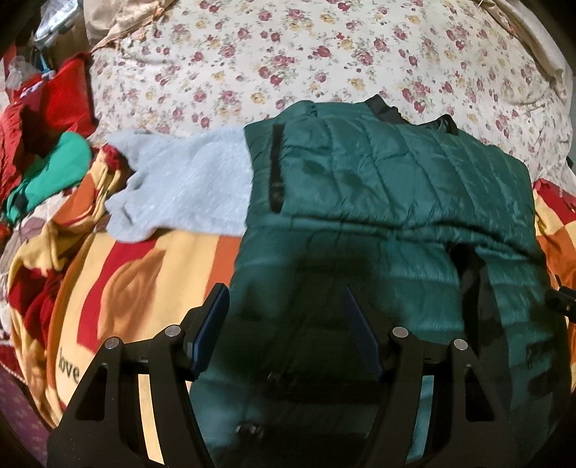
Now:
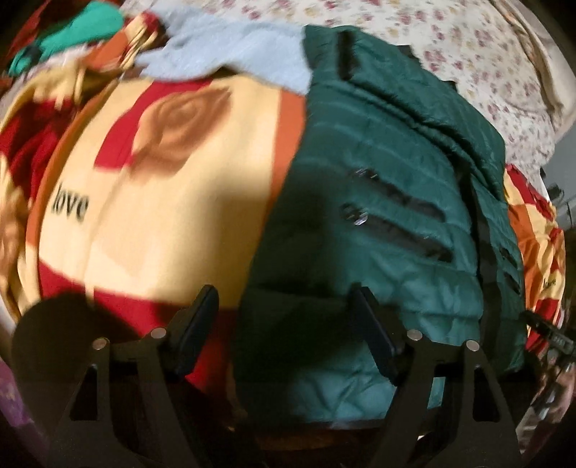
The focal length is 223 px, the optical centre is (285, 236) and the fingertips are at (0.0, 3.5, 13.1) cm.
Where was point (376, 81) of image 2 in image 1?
[312, 205]
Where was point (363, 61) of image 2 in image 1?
[289, 182]
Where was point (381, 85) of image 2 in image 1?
[320, 207]
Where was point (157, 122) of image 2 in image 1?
[111, 304]
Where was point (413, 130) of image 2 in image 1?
[392, 241]
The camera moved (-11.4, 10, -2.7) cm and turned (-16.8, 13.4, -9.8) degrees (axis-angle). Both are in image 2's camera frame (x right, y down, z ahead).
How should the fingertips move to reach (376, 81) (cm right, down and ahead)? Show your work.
In image 1: (312, 205)
Lens distortion: too large to triangulate
Depth: about 19.8 cm
Right of the camera: about 10.6 cm
Down from the camera: about -18.0 cm
Offset = (right, down, depth) - fingertips = (10.6, -18.0, 19.8) - (0.0, 3.5, 13.1) = (10.6, -21.5, 6.7) cm
Is that point where the fingertips would close? no
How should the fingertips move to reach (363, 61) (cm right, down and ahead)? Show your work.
In image 1: (289, 182)
Lens distortion: too large to triangulate
Depth: about 19.2 cm
Right of the camera: about 9.3 cm
Down from the camera: about -20.7 cm
Offset = (right, down, depth) - fingertips = (9.3, -20.7, 19.2) - (0.0, 3.5, 13.1) = (9.3, -24.2, 6.1) cm
Is that point where the fingertips would close? no
